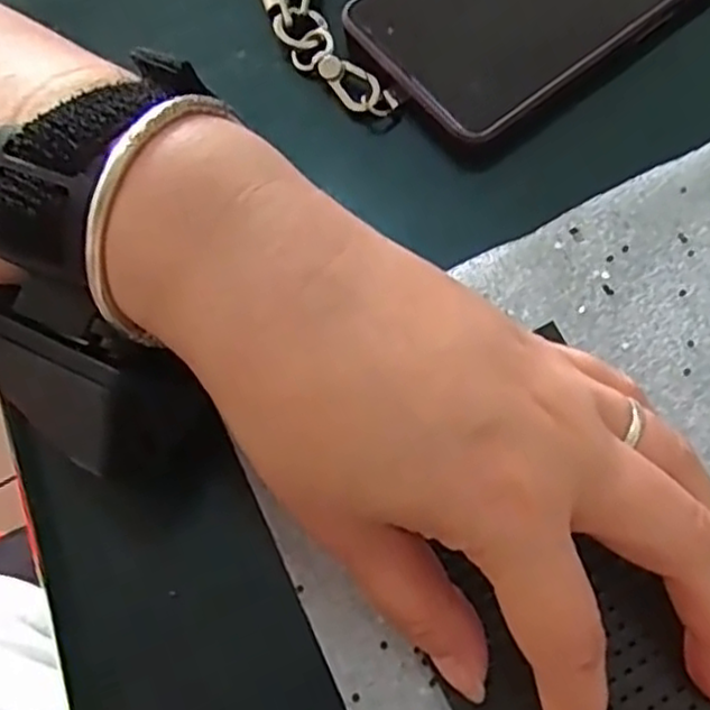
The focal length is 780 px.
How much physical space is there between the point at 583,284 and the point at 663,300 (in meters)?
0.025

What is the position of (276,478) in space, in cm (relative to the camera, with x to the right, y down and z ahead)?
(-1.8, 2.8, 18.4)

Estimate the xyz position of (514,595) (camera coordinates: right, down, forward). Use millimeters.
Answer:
(35, 53, 173)

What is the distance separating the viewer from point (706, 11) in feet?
0.967

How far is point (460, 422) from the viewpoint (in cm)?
16.5

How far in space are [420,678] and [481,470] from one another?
3.23 inches

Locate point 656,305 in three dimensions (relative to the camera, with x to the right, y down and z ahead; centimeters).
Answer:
(9.6, -1.6, 24.0)

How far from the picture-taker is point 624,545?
0.181m

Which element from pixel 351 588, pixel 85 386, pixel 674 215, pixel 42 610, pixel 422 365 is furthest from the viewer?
pixel 42 610

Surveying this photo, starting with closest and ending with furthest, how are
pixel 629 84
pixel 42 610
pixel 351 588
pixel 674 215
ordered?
pixel 351 588 → pixel 674 215 → pixel 629 84 → pixel 42 610

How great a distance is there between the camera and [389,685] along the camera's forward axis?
0.708ft

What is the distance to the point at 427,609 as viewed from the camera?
19.7 centimetres

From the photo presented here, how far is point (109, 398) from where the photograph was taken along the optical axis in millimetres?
200

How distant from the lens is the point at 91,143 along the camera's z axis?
180 millimetres

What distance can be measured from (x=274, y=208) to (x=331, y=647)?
122 millimetres

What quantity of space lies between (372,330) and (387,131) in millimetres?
135

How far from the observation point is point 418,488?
0.543 ft

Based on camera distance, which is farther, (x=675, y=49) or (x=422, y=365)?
(x=675, y=49)

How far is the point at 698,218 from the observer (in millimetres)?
246

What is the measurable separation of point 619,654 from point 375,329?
0.118 meters

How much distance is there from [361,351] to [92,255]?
6.7 centimetres

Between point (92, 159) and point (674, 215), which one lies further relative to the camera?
point (674, 215)

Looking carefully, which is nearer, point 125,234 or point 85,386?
point 125,234
